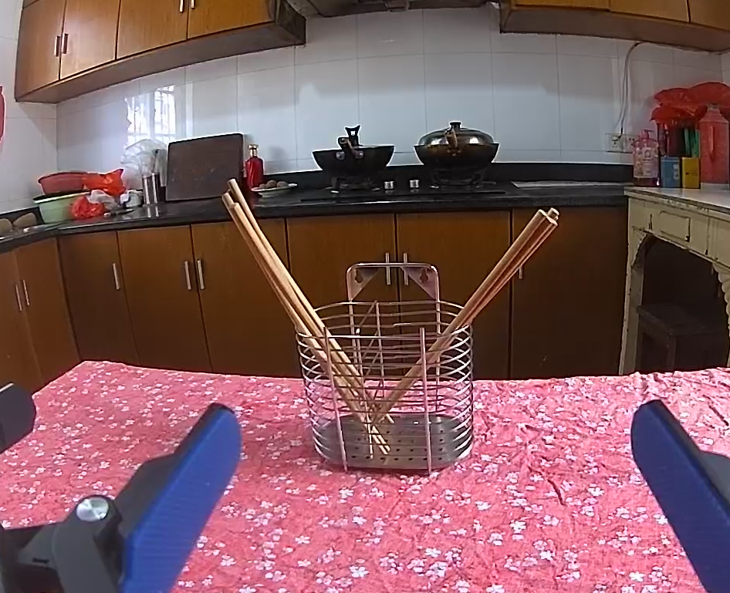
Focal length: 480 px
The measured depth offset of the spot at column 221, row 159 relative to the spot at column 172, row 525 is 2.02 m.
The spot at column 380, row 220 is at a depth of 1.54 m.
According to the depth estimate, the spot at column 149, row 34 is 1.69 m from the camera.
